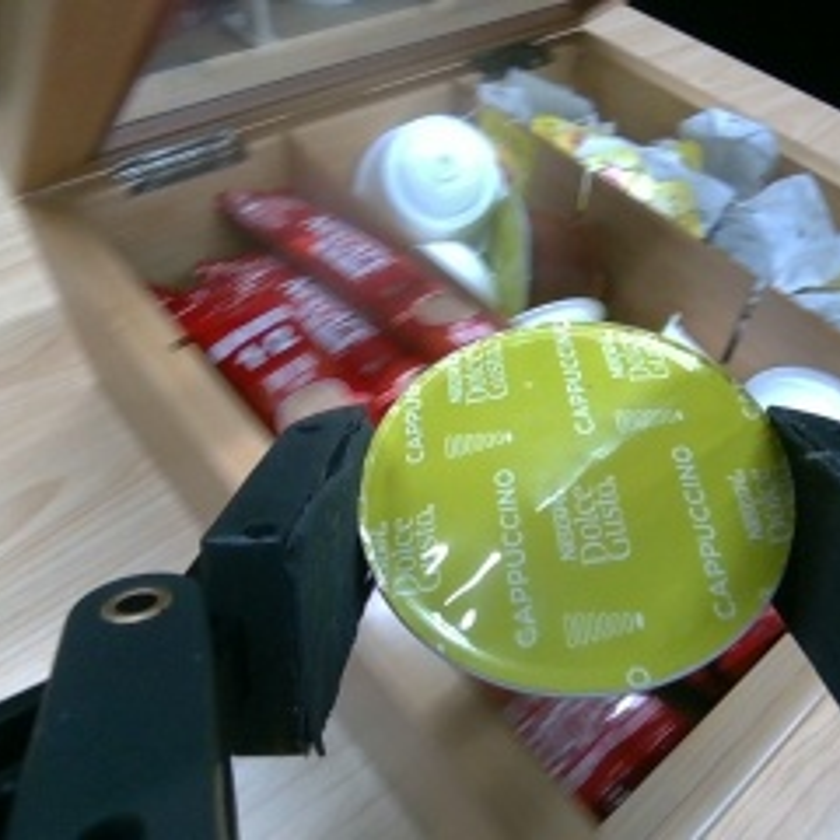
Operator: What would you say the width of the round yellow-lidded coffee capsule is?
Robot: 4.6 centimetres
